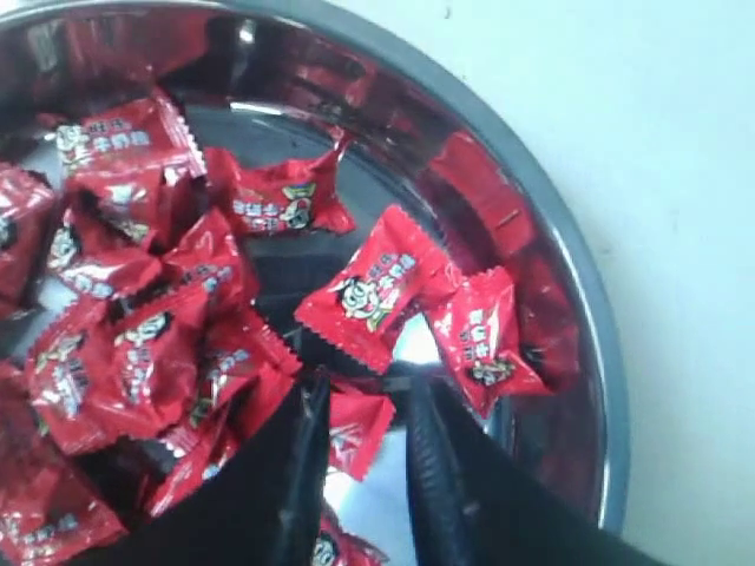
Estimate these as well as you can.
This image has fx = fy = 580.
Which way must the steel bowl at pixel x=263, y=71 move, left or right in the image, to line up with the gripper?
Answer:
right
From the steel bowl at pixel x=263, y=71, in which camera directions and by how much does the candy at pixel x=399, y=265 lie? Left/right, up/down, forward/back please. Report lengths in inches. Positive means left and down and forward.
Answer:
(-1.5, 2.2, 0.3)
